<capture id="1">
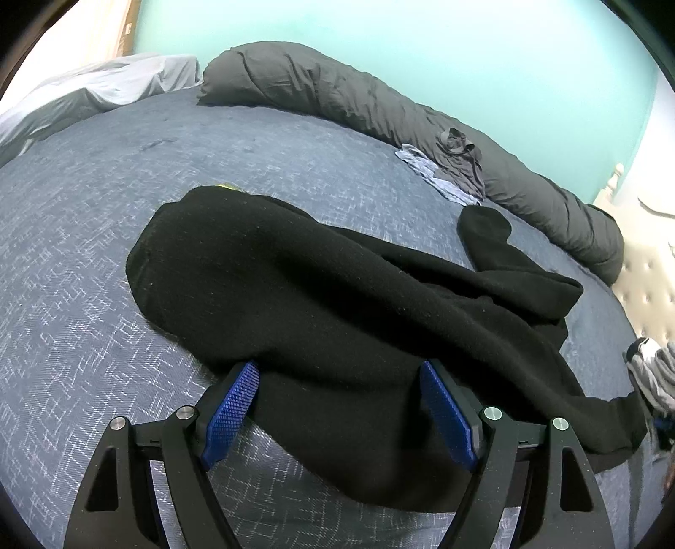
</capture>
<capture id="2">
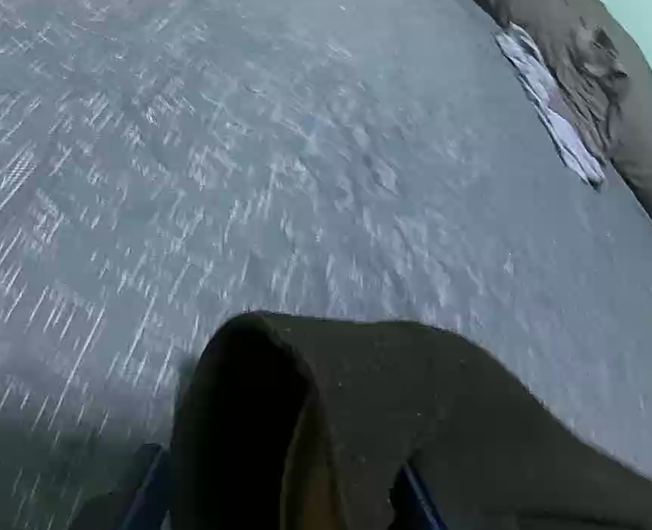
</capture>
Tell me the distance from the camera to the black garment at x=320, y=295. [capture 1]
11.1 centimeters
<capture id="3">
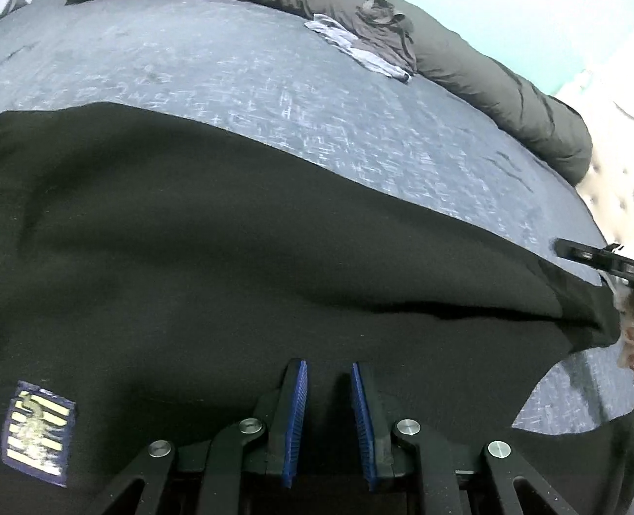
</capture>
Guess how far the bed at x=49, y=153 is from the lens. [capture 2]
14.5 centimeters
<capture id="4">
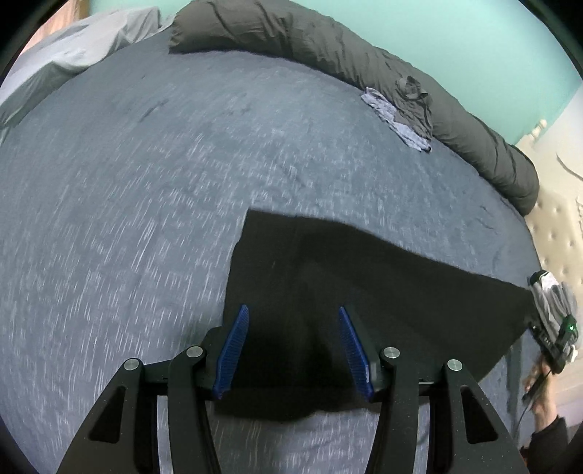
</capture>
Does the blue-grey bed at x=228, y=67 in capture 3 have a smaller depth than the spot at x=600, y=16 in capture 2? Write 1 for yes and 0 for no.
1
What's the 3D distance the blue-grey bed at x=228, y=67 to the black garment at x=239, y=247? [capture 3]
24.5 centimeters
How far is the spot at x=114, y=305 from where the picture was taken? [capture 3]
9.4 centimeters
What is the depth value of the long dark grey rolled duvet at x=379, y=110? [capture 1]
59.4 centimeters
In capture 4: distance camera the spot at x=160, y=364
6.9 centimeters
